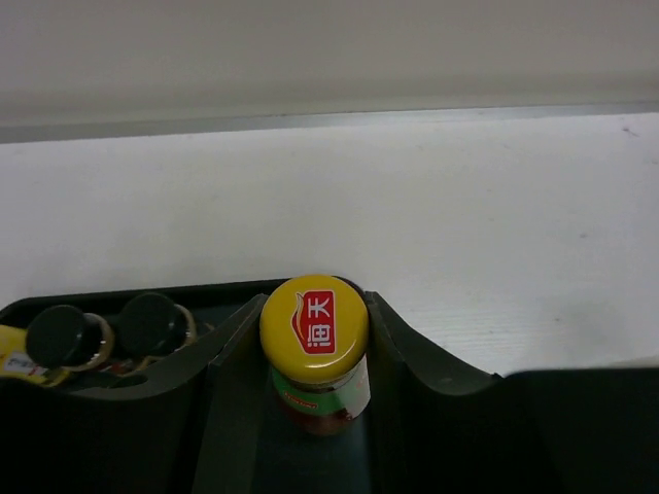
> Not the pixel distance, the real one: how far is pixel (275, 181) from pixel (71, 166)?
roughly 226 mm
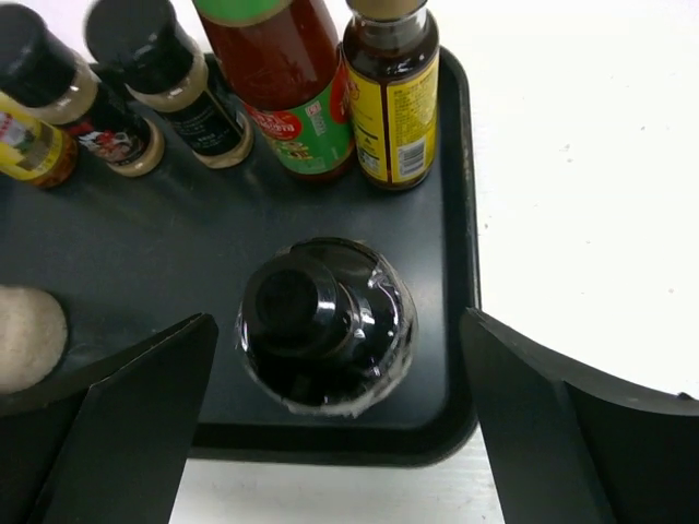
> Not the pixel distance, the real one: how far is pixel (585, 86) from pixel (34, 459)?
roughly 308 mm
